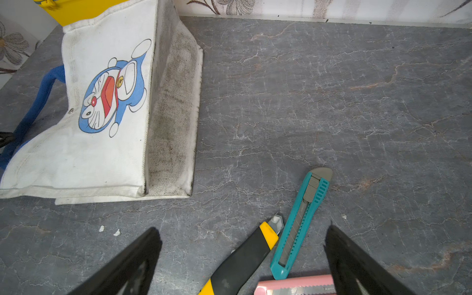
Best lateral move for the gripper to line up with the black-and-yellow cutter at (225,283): left.
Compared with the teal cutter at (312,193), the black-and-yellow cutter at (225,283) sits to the left in the photo.
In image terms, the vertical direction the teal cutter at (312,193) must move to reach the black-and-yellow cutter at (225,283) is down.
